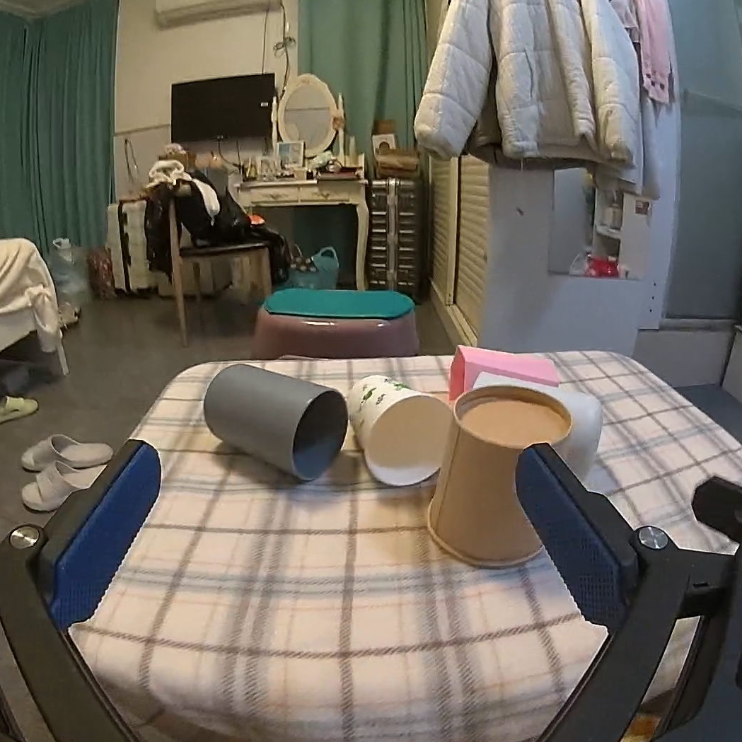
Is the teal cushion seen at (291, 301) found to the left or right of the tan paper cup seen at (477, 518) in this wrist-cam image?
Left.
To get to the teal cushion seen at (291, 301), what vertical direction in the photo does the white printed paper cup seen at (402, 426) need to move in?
Up.
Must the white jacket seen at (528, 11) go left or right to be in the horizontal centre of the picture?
Left.
